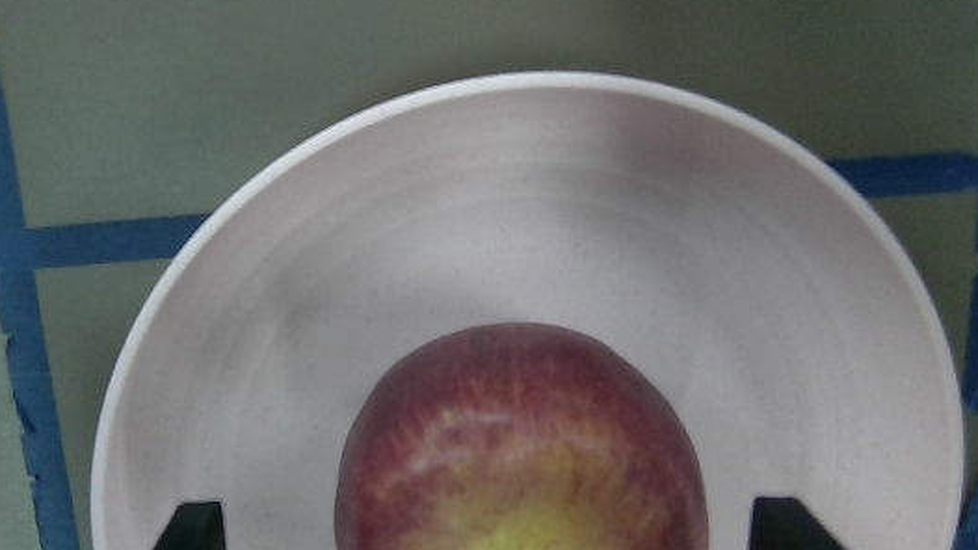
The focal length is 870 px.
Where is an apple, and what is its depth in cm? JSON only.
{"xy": [519, 547], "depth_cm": 14.9}
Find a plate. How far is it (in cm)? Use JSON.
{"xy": [556, 184], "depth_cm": 19.6}
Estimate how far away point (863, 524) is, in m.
0.217
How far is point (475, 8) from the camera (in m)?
0.197
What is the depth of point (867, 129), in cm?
20.7
